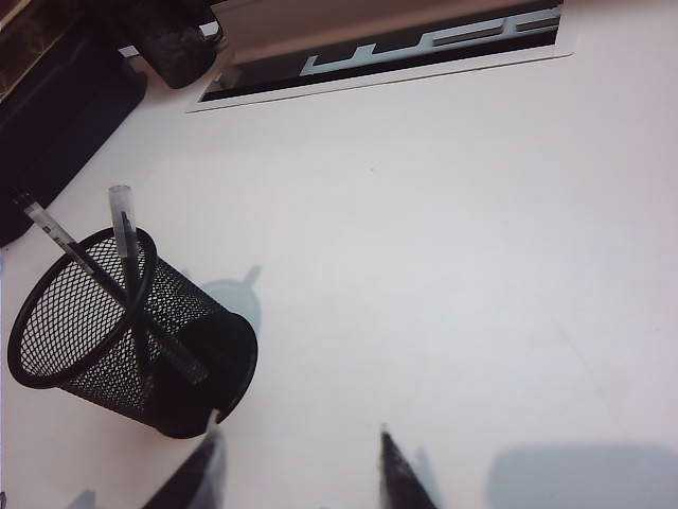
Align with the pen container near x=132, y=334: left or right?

Left

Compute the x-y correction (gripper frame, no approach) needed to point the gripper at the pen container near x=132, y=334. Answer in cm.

9.2 centimetres to the left / 6.9 centimetres down

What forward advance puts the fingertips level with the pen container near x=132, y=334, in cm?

Roughly 10.8 centimetres

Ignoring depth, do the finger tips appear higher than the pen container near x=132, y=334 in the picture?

No

